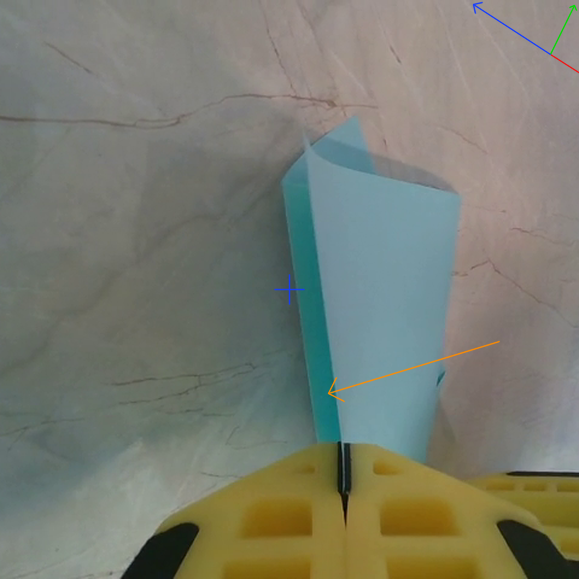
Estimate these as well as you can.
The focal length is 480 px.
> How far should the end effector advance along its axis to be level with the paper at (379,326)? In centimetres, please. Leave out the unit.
4.4
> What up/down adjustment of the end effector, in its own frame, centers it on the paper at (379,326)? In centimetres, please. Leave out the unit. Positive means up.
0.7
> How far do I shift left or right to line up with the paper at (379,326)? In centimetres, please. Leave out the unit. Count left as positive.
-1.0
